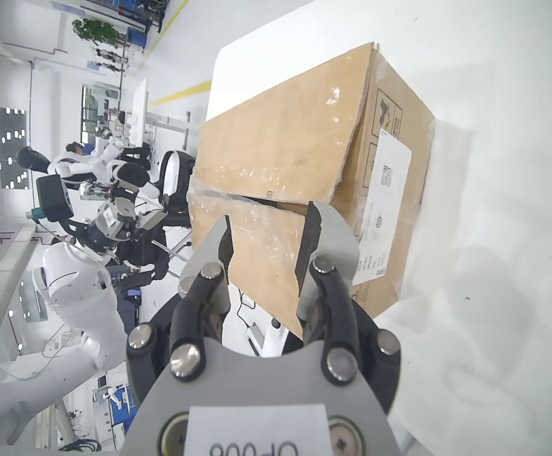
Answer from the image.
What is the distance between the camera and the spot at pixel (245, 228) (centimeters)? A rough figure will do. Format: JSON
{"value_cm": 24}
How far is the spot at pixel (337, 235) to the spot at pixel (219, 132) (centimeters)? A rough figure will do. Format: JSON
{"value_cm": 27}
Any idea how far the spot at pixel (300, 127) is from the spot at pixel (412, 112) (centimeters)? A rough figure will do. Format: JSON
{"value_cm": 11}
